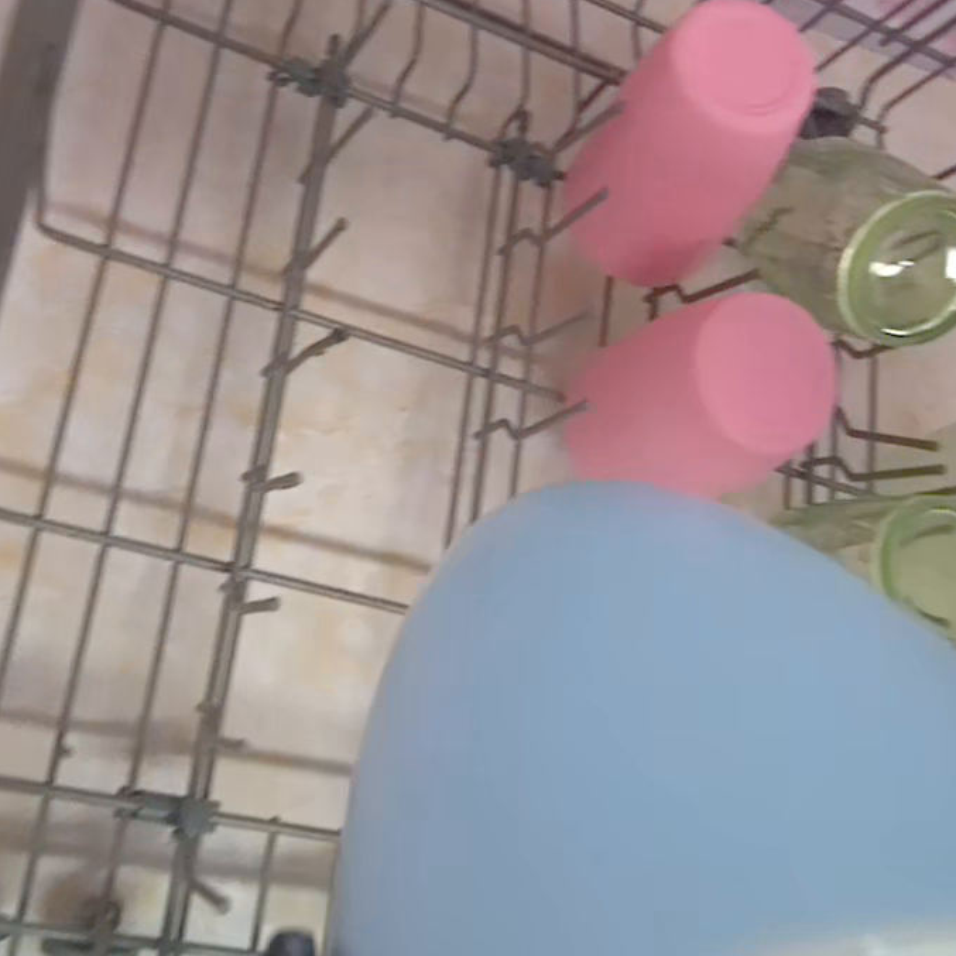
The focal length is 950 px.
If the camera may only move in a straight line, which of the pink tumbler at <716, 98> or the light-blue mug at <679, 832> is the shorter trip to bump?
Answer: The light-blue mug
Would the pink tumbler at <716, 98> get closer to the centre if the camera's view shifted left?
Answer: No
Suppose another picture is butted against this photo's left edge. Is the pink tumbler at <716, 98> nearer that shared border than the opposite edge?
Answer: No
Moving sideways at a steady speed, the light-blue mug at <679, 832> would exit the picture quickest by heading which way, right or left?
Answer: Right
